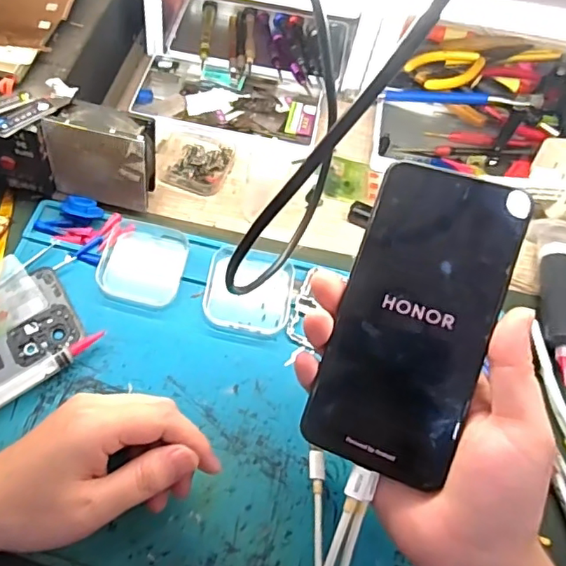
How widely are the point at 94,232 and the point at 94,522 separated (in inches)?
8.73

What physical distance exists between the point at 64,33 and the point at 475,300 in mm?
370

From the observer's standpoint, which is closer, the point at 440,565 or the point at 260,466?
the point at 440,565

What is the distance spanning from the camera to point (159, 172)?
46.9 centimetres

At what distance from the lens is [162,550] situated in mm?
325

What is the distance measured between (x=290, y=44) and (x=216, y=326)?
326 mm

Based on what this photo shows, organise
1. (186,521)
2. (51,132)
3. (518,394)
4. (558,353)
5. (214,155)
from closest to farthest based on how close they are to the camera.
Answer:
(518,394) < (186,521) < (51,132) < (558,353) < (214,155)

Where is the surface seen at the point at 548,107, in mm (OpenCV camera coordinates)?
(240, -165, 548)

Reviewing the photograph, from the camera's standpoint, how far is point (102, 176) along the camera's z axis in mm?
409

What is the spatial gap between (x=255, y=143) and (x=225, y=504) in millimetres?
304

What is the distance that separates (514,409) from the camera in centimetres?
28.1

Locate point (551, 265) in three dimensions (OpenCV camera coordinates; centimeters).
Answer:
(20.2, -1.6, 46.5)

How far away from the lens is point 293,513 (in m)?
0.350

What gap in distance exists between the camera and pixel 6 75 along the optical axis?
0.367 metres

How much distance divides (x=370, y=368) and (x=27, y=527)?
0.193 meters

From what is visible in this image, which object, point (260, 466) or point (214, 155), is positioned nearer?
point (260, 466)

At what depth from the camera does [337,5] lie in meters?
0.479

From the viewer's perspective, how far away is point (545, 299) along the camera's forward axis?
448 mm

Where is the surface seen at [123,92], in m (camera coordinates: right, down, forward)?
(-0.155, -0.184, 0.502)

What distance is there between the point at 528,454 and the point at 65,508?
0.222m

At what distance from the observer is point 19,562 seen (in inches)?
12.16

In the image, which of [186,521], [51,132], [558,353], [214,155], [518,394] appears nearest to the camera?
[518,394]

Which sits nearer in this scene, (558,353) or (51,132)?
(51,132)
